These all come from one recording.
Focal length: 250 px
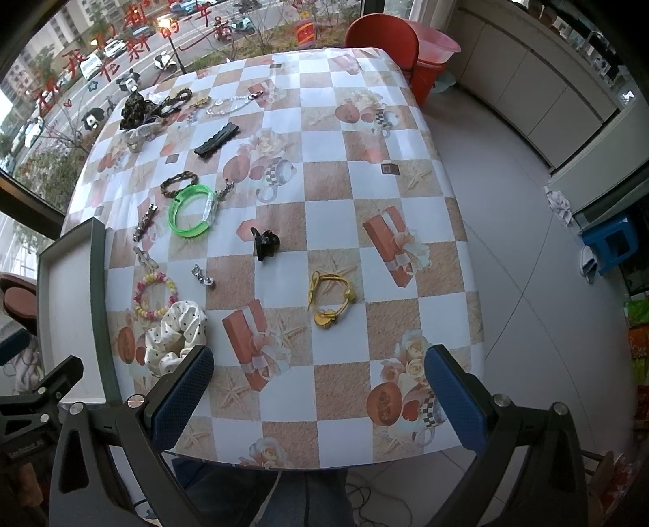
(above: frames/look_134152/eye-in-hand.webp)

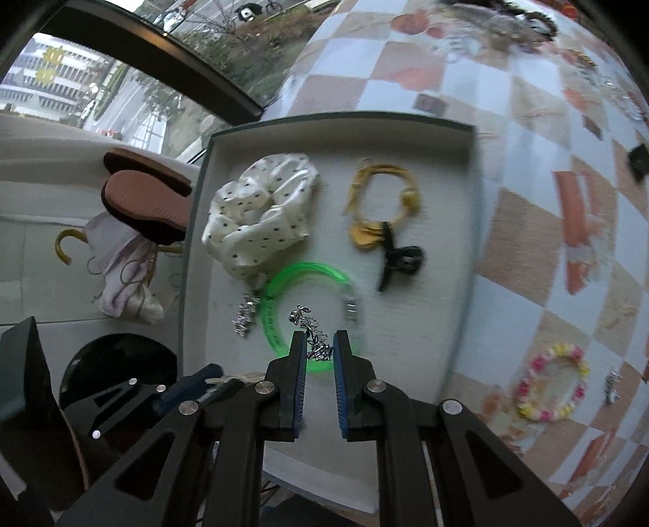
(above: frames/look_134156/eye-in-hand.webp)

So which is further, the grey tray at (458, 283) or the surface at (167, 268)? The surface at (167, 268) sits farther back.
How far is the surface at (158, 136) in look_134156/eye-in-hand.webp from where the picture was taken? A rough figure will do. 78 inches, roughly.
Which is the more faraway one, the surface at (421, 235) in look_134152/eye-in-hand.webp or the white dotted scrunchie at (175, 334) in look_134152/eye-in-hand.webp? My answer is the surface at (421, 235) in look_134152/eye-in-hand.webp.
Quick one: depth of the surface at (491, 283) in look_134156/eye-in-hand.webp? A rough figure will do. It's 5 inches away.
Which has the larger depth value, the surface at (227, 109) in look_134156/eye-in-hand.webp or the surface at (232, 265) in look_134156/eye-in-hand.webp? I think the surface at (227, 109) in look_134156/eye-in-hand.webp.
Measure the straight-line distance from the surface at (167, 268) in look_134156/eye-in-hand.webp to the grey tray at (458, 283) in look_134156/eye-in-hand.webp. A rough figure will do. The distance is about 32 inches.
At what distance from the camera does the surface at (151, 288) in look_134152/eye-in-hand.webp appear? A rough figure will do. 11 inches.
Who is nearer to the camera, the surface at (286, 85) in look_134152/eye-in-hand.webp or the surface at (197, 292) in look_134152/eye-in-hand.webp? The surface at (197, 292) in look_134152/eye-in-hand.webp is nearer the lens.
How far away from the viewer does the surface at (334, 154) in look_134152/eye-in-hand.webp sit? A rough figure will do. It's about 13 inches away.
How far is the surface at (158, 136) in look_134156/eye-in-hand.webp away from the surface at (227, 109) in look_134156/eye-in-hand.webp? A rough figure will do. That's roughly 92 inches.
